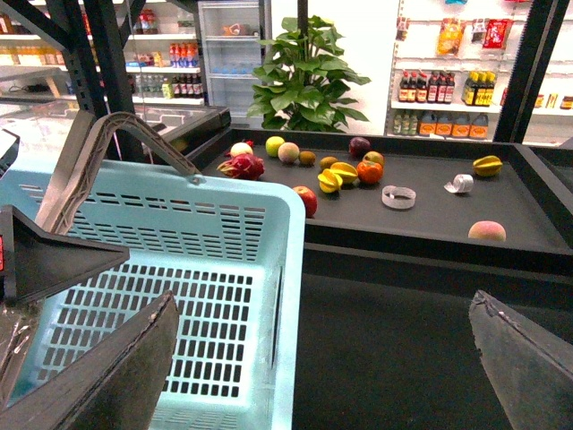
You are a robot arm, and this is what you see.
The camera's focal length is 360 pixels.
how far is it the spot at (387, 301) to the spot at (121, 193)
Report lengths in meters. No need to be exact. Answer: 0.53 m
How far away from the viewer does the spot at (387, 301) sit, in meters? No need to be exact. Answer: 0.71 m
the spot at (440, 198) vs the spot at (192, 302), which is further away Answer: the spot at (440, 198)
